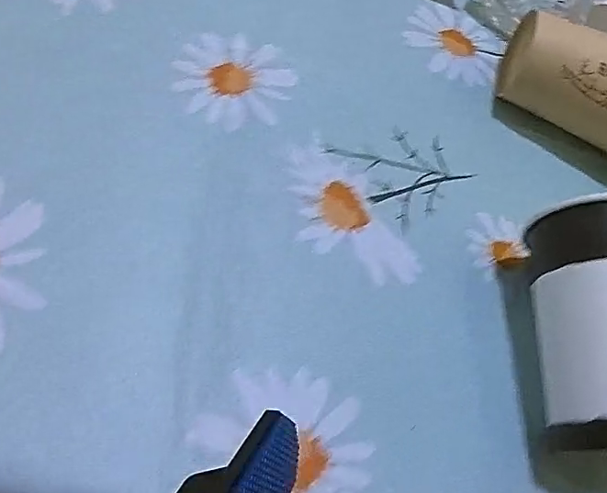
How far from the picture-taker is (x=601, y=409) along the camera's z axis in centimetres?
16.5

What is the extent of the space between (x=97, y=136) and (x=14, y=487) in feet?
0.42

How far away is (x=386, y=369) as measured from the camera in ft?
0.66

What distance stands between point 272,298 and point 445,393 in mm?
73

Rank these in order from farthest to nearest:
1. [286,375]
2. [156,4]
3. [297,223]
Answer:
[156,4] > [297,223] > [286,375]

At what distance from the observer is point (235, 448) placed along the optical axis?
0.17 metres

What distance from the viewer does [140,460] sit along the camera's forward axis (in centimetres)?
16.5

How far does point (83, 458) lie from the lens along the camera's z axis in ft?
0.53

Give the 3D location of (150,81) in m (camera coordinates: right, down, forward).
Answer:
(-0.068, -0.068, 0.228)

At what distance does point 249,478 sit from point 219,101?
0.17 metres

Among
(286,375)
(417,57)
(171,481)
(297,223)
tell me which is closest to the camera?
(171,481)

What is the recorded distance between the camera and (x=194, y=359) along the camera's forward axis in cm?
18.5

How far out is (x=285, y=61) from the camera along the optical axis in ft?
0.83

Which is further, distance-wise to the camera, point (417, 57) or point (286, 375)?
point (417, 57)

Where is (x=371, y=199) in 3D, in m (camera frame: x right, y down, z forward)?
(0.028, -0.019, 0.231)

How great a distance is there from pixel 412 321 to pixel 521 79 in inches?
5.24

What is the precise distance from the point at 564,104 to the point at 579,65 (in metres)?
0.02

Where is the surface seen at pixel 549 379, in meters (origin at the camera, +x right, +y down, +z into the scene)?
(0.087, 0.048, 0.185)

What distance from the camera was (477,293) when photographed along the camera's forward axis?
224 mm

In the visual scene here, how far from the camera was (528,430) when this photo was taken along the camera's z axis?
20.1cm

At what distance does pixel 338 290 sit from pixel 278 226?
0.03m

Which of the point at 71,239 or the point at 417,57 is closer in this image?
the point at 71,239

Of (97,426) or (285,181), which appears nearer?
(97,426)
